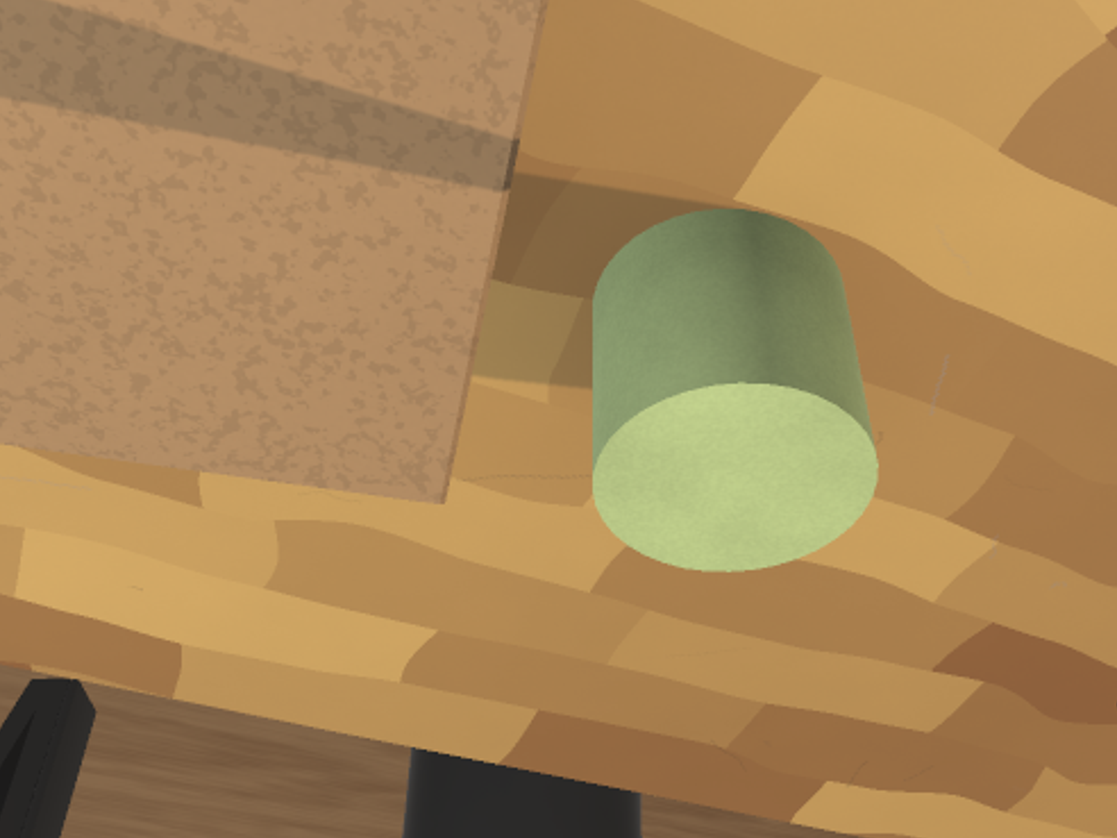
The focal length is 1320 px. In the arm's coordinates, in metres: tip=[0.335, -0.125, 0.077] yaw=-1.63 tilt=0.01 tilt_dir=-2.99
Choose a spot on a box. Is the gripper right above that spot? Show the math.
Box: pixel (203, 200)
Where the gripper would land: (600, 15)
Error right in the picture ≈ -0.042 m
Error up in the picture ≈ 0.010 m, ignoring height (the point only appears below the landing spot because of the viewpoint)
Picture right, in the arm's axes = (cos(yaw), sin(yaw)) = (cos(-1.63), sin(-1.63)) = (-0.059, -0.998)
Picture up, in the arm's axes = (-sin(yaw), cos(yaw)) = (0.998, -0.059)
Move = error right × picture right + error up × picture up = -0.042 × (-0.059, -0.998) + 0.010 × (0.998, -0.059) = (0.012, 0.041) m
Goal = tip + move = (0.335, -0.125) + (0.012, 0.041) = (0.347, -0.084) m
Length of the move = √(0.012² + 0.041²) = 0.043 m
Lined up (within 0.02 m)? 0.043 ≥ 0.02, so no
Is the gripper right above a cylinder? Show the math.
Cylinder: pixel (727, 394)
Where the gripper would land: (600, 15)
Error right in the picture ≈ 0.017 m
Error up in the picture ≈ -0.035 m
Picture right, in the arm's axes = (cos(yaw), sin(yaw)) = (cos(-1.63), sin(-1.63)) = (-0.059, -0.998)
Picture up, in the arm's axes = (-sin(yaw), cos(yaw)) = (0.998, -0.059)
Move = error right × picture right + error up × picture up = 0.017 × (-0.059, -0.998) + (-0.035) × (0.998, -0.059) = (-0.036, -0.015) m
Goal = tip + move = (0.335, -0.125) + (-0.036, -0.015) = (0.299, -0.140) m
Length of the move = √((-0.036)² + (-0.015)²) = 0.039 m
Lined up (within 0.02 m)? 0.039 ≥ 0.02, so no
